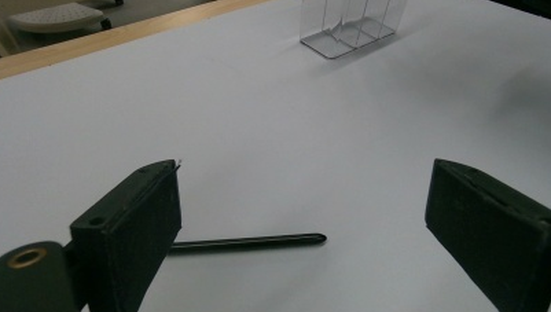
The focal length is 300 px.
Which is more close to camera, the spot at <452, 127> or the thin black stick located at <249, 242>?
the thin black stick located at <249, 242>
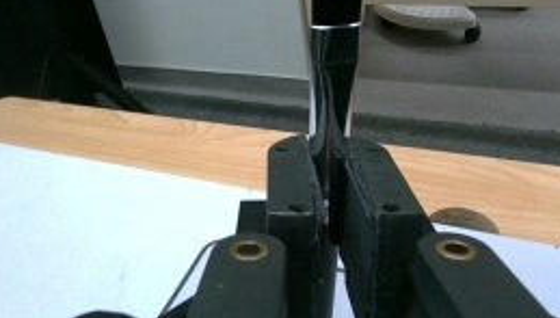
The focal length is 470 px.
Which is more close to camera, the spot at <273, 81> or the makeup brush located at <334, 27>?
the makeup brush located at <334, 27>
